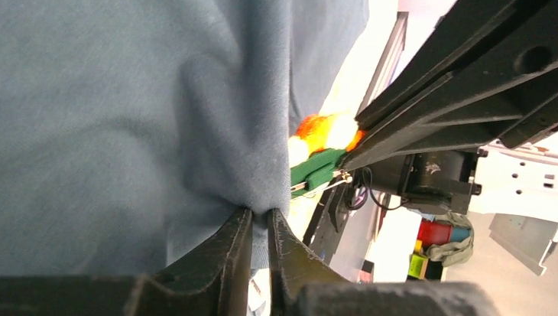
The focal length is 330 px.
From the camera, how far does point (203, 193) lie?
5.63 inches

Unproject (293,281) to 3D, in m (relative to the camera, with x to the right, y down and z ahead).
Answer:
(0.003, 0.027, 0.071)

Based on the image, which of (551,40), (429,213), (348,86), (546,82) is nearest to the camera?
(551,40)

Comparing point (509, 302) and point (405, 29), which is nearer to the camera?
point (405, 29)

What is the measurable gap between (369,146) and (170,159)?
82 millimetres

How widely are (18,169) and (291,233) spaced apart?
0.078 meters

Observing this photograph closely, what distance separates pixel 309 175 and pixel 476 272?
10.107 feet

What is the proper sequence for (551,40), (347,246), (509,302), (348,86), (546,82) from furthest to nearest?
(509,302)
(347,246)
(348,86)
(546,82)
(551,40)

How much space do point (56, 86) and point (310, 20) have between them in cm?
18.1

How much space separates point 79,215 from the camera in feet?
0.330

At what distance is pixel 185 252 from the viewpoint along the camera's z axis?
0.483 ft

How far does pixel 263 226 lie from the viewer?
0.139 metres

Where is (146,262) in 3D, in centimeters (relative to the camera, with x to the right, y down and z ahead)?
(-5.3, 4.2, 13.0)

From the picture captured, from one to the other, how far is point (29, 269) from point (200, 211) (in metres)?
0.065

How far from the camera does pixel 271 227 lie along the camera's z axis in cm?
11.5

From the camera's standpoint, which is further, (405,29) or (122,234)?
(405,29)

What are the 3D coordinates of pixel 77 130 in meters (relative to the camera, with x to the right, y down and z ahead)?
(-0.058, -0.008, 0.094)

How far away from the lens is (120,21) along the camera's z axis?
0.325ft

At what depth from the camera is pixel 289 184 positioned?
136 millimetres

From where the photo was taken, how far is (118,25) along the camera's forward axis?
0.099 meters

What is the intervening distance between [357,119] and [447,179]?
0.294 metres

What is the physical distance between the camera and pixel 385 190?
0.439 metres

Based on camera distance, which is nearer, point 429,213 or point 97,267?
point 97,267
